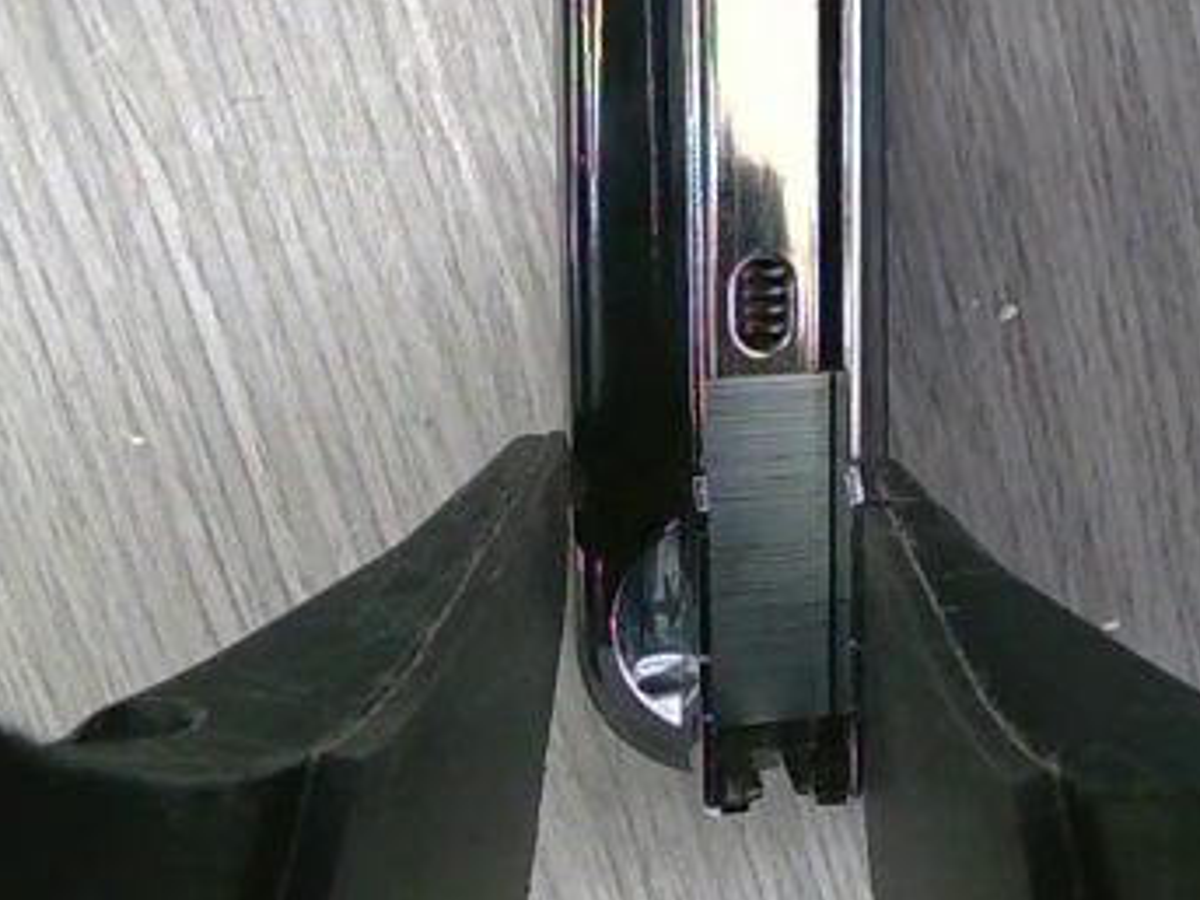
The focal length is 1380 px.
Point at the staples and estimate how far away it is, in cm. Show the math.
Position in the image: (774, 530)
Edges: (771, 376), (771, 723)
Apparent span = 723 − 376 = 347 px
Actual span ≈ 3.7 cm
Distance from the camera = focal length × actual span ÷ apparent span = 1380 × 3.7 ÷ 347 = 14.7 cm
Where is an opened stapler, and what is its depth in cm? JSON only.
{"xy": [774, 5], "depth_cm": 13.7}
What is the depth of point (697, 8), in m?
0.136
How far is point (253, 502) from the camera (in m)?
0.166
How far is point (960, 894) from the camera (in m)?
0.075
